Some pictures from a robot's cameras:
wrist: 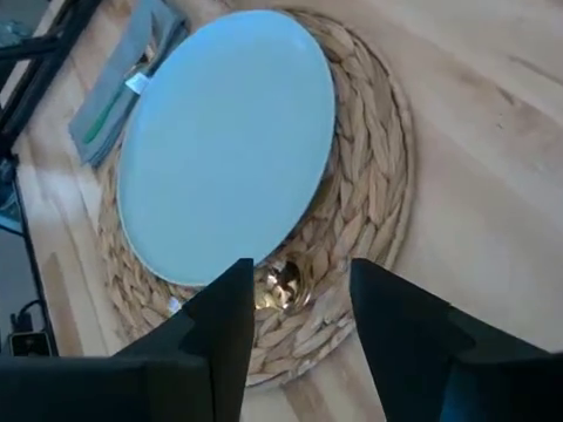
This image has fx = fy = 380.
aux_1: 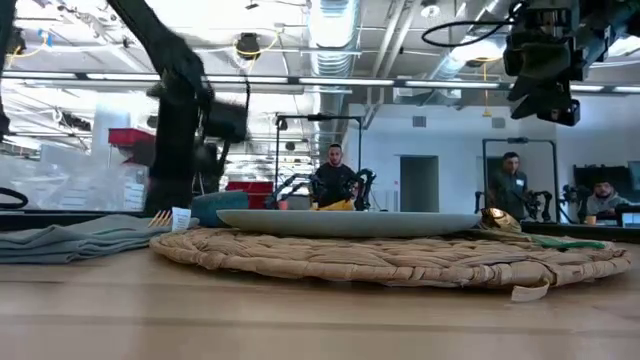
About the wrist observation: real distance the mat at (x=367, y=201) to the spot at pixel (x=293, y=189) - 60 mm
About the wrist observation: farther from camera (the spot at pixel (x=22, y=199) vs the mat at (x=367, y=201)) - the spot at pixel (x=22, y=199)
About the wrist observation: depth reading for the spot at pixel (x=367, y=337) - 93 mm
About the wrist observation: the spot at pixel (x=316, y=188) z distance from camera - 284 mm
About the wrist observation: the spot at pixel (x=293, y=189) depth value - 308 mm
